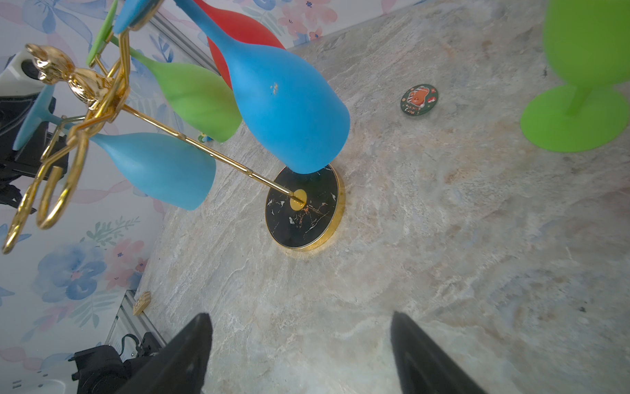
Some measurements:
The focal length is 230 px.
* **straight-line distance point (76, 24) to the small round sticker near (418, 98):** 78.8 centimeters
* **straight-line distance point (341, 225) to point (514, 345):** 21.5 centimeters
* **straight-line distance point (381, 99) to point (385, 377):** 36.4 centimeters
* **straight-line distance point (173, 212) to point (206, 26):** 63.1 centimeters
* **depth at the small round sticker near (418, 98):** 34.6 centimeters
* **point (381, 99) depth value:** 38.7 centimeters
